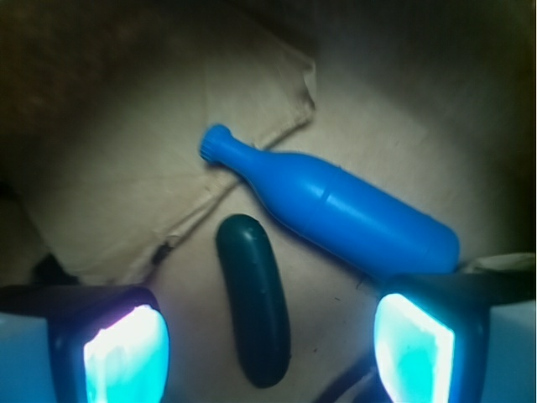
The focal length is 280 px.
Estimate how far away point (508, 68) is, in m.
0.095
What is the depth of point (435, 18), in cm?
10.2
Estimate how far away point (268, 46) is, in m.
0.134
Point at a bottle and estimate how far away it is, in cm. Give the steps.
Location: (329, 206)
Endpoints: (309, 240), (346, 171)
Apparent size = √((346 − 309)² + (240 − 171)²) = 78 px
Real size ≈ 3.1 cm
Depth = focal length × real size ÷ apparent size = 280 × 3.1 ÷ 78 = 11.1 cm
